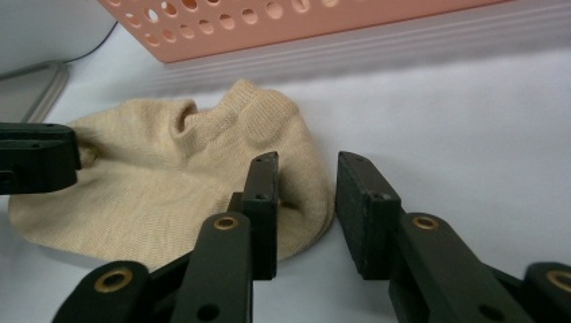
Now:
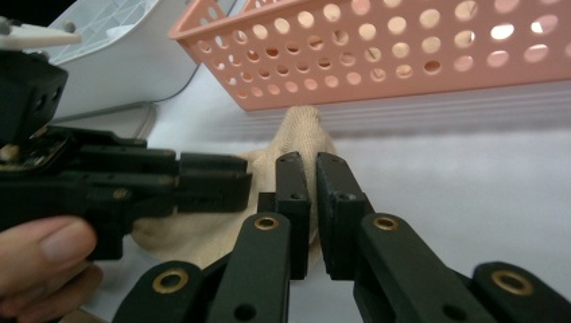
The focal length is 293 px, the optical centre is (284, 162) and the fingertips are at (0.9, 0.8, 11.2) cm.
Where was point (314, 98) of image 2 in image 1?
[238, 43]
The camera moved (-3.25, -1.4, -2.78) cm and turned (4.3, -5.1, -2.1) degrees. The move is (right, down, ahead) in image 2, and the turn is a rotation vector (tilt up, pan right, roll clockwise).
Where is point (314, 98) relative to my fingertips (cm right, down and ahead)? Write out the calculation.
Same point in image 1: (238, 43)
Lens distortion: small
With the camera's turn undone = (238, 43) rotated by (-4.3, 5.1, 2.1) degrees = (269, 68)
Disparity in x = 269 - 314 = -45 px
Pixels from centre = 269 - 284 = -15 px
Depth = (focal length * move right - pixels from centre * move ahead) / disparity = (293 * (-3.25) - (-15) * (-2.78)) / (-45) = (-952.25 - 41.7) / (-45) = -993.95 / (-45) = 22.1 cm
Right of the camera = (x - centre x) * depth / focal length = (314 - 284) * 22.1 / 293 = 2.3 cm
Down from the camera = (y - centre y) * depth / focal length = (98 - 162) * 22.1 / 293 = -4.8 cm
From the fingertips = (right, down, depth) - fingertips = (2.3, -4.8, 22.1) - (0.9, 0.8, 11.2) = (1.4, -5.6, 10.9) cm
Would closing now pinch that exact spot? no
